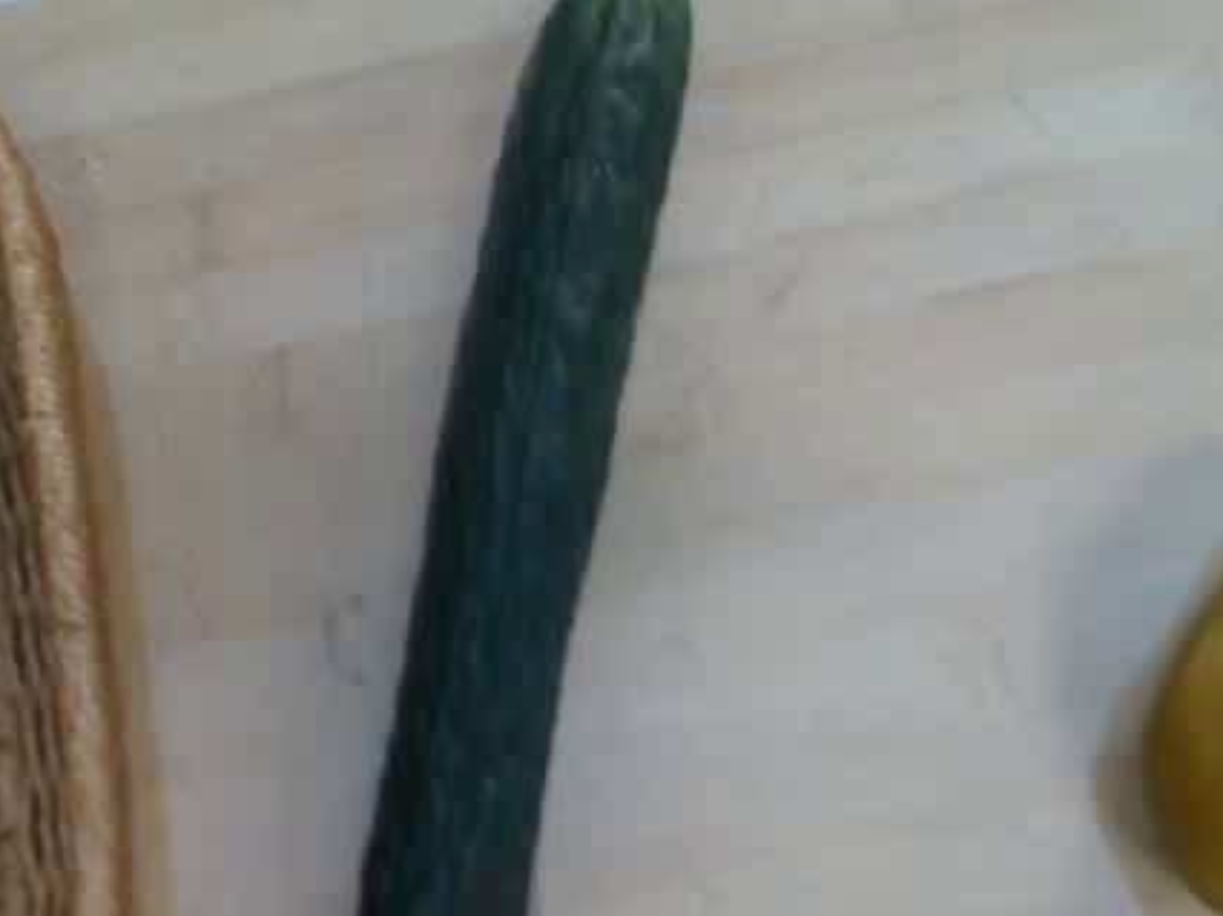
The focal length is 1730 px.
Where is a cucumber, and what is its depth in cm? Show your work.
Location: (595, 122)
Edges: (440, 447), (603, 480)
Size in pixels = √((603 - 440)² + (480 - 447)²) = 166 px
Actual size ≈ 3.6 cm
Distance = focal length · actual size / size in pixels = 1730 · 3.6 / 166 = 37.5 cm
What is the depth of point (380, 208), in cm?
43.5
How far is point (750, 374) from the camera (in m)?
0.41
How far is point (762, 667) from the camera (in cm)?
38.7
